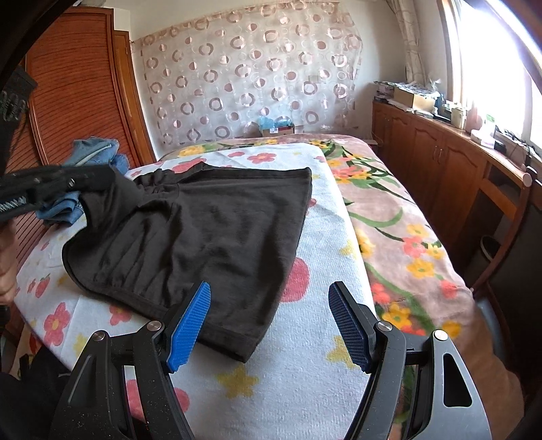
- Which is the more distant of the point at (x=220, y=171) and the black knit pants @ (x=203, y=234)?
- The point at (x=220, y=171)
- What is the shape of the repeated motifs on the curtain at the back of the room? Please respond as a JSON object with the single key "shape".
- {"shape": "round"}
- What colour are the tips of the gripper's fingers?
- The tips of the gripper's fingers are blue.
- Tell me the distance from the camera to the point at (x=340, y=150). Report lengths in cm. A rough figure will do.
- 114 cm
- The point at (x=388, y=309) and the point at (x=378, y=137): which of them is farther from the lens?
- The point at (x=378, y=137)
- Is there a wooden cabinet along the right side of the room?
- Yes, there is a wooden cabinet along the right side of the room.
